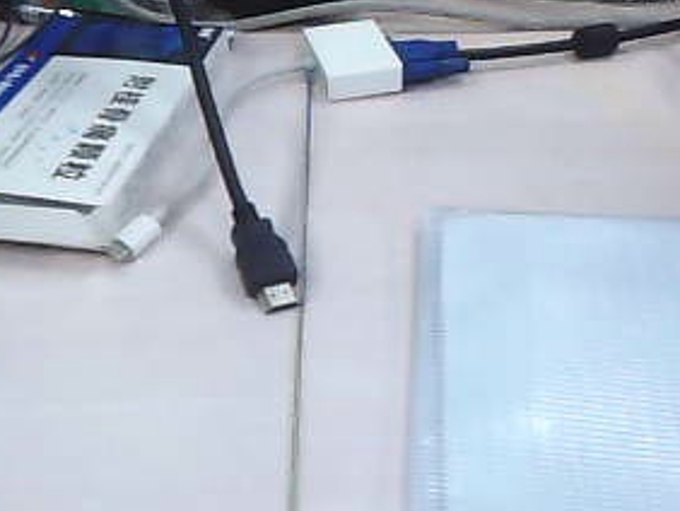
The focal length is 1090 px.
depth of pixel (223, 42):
55.8 cm.
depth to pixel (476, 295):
40.6 cm.
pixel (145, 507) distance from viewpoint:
31.7 cm.
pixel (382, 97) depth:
54.5 cm.
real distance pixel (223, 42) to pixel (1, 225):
18.5 cm.
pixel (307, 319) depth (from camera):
39.3 cm.
